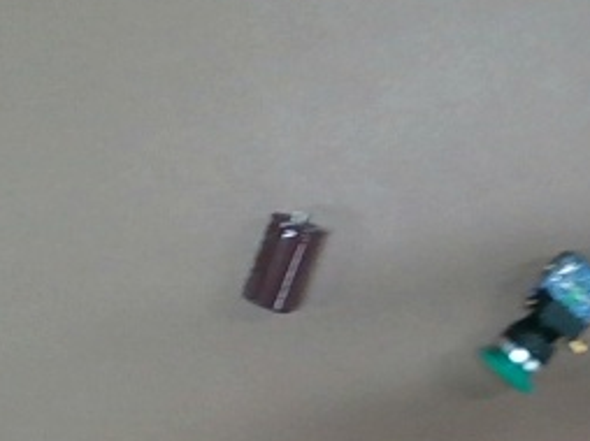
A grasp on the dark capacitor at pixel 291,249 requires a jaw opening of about 3.2 centimetres.
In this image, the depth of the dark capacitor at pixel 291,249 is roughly 49.6 centimetres.
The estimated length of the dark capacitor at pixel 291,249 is 5.4 centimetres.
